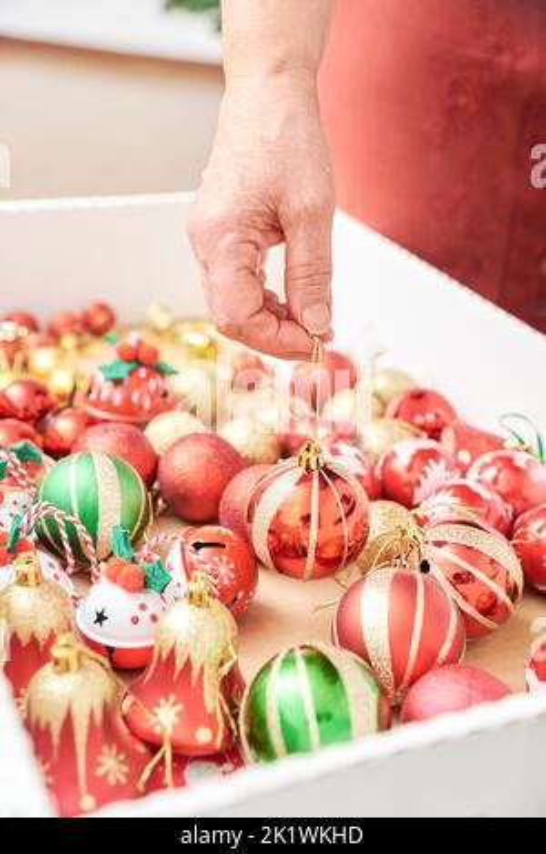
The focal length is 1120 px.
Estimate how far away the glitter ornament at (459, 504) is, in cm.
91.7
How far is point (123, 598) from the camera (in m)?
0.765
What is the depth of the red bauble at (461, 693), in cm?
68.6
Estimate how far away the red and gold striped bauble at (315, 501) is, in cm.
83.3
